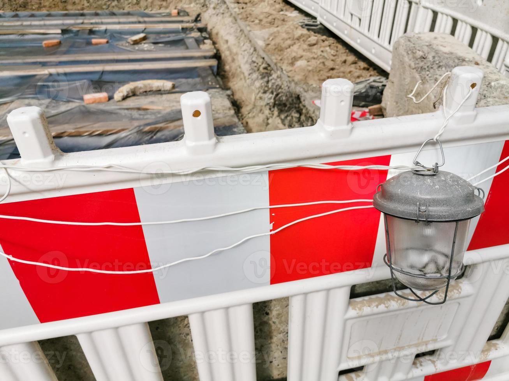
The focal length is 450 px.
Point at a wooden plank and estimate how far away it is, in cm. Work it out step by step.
Position in the image: (136, 26)
Opposite edges: (66, 28), (204, 25)
Size in pixels = √((204 − 66)² + (28 − 25)²) = 138 px
Physical size ≈ 123.7 cm
Distance = focal length × physical size ÷ size in pixels = 450 × 123.7 ÷ 138 = 403.4 cm
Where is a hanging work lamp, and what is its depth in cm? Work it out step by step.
Position in the image: (426, 228)
Opposite edges: (420, 301), (439, 142)
Size in pixels = √((439 − 420)² + (301 − 142)²) = 160 px
Physical size ≈ 30.1 cm
Distance = focal length × physical size ÷ size in pixels = 450 × 30.1 ÷ 160 = 84.7 cm
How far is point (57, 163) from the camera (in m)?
0.78
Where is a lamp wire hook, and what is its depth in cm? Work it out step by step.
Position in the image: (436, 164)
Opposite edges: (427, 173), (434, 138)
Size in pixels = √((434 − 427)² + (173 − 138)²) = 36 px
Physical size ≈ 6.7 cm
Distance = focal length × physical size ÷ size in pixels = 450 × 6.7 ÷ 36 = 83.8 cm
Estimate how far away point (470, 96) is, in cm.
85.0
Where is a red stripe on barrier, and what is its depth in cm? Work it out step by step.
Position in the image: (326, 230)
Opposite edges: (273, 283), (377, 156)
Size in pixels = √((377 − 273)² + (283 − 156)²) = 164 px
Physical size ≈ 35.5 cm
Distance = focal length × physical size ÷ size in pixels = 450 × 35.5 ÷ 164 = 97.4 cm
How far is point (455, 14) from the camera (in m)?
2.11
